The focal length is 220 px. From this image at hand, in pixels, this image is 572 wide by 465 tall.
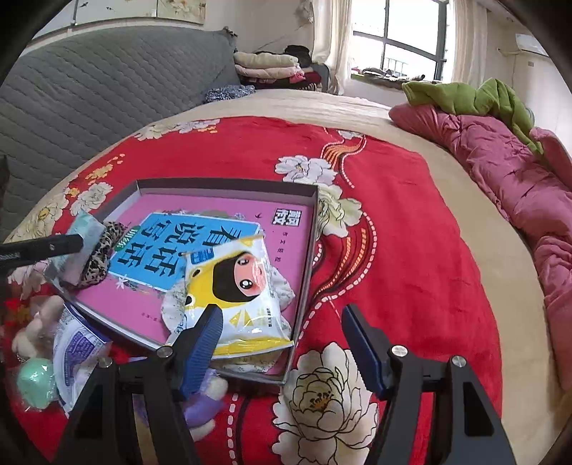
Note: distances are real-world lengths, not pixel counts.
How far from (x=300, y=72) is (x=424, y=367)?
1965mm

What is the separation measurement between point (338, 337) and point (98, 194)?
461mm

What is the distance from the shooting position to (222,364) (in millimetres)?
113

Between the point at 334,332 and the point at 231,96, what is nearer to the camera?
the point at 334,332

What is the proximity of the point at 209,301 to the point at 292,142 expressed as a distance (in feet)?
1.309

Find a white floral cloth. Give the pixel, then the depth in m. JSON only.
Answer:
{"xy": [172, 308], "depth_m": 0.146}

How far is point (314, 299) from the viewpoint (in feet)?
0.585

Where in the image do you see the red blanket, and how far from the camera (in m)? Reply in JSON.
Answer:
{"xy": [393, 250], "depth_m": 0.223}

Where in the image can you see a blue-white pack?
(79,347)

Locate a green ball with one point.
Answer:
(36, 383)

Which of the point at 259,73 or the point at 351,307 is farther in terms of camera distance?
the point at 259,73

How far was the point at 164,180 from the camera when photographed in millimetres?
297

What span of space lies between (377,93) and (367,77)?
228mm

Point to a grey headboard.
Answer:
[107, 82]

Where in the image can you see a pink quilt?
[518, 171]

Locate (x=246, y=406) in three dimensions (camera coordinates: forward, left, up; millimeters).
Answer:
(119, 25, -105)

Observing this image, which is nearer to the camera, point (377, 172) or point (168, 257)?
point (168, 257)

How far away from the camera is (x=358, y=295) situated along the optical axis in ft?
0.613

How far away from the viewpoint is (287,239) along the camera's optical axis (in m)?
0.234

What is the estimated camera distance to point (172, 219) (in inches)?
10.27

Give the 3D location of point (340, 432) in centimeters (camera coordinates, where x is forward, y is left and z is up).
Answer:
(9.2, -3.3, -10.7)

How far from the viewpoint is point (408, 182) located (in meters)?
0.337

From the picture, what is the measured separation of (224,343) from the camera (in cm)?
11.6
